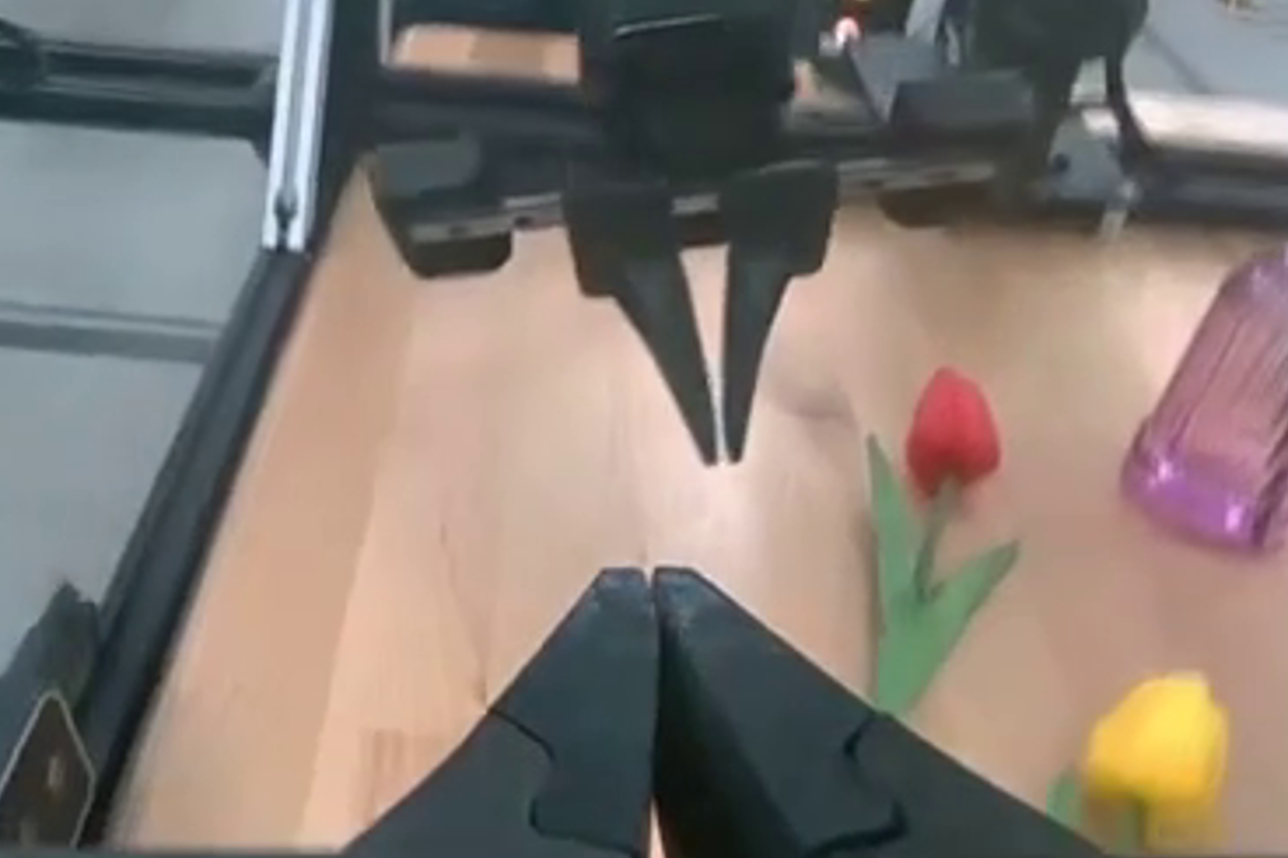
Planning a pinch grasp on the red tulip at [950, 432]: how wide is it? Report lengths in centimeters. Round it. 3 cm, roughly.
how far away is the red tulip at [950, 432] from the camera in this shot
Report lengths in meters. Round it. Looks like 0.41 m.
